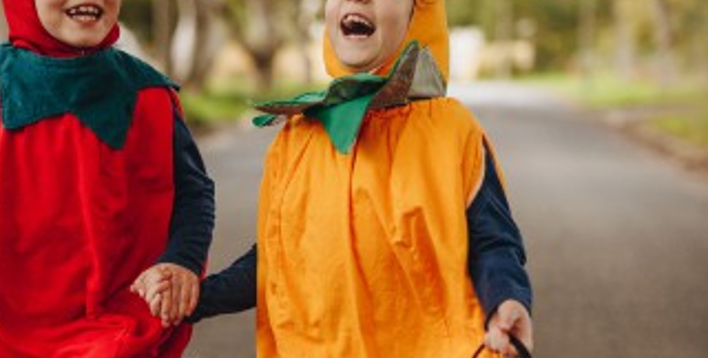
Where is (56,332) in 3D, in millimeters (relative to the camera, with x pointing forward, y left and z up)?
(2398, 638, -330)

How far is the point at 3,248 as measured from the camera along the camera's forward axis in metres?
2.38

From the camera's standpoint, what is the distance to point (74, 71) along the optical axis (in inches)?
95.4

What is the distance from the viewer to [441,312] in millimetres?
2259

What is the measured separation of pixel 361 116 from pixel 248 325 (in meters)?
4.14

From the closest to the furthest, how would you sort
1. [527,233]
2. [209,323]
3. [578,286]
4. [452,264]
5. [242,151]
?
[452,264] < [209,323] < [578,286] < [527,233] < [242,151]

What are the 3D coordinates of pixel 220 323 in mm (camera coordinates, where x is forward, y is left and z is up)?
(6179, 734, -794)

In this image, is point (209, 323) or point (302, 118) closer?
point (302, 118)

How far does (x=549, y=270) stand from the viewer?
7.97m

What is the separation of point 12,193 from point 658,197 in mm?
10798

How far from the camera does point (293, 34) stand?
50342 millimetres

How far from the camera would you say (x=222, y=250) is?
27.2 ft

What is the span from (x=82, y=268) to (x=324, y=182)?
56cm

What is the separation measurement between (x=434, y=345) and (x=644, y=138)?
2011 cm

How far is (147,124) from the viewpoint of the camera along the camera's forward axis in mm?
2463

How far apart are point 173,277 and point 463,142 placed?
2.10 feet

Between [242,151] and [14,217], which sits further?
[242,151]

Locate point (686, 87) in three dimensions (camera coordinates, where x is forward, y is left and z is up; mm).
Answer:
(42750, -12244, 3393)

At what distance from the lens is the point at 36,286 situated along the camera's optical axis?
2.40 meters

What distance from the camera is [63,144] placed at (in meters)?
2.39

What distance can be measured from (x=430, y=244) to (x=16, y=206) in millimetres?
891

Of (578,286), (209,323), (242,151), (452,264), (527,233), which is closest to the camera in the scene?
(452,264)

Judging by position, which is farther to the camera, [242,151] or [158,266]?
[242,151]
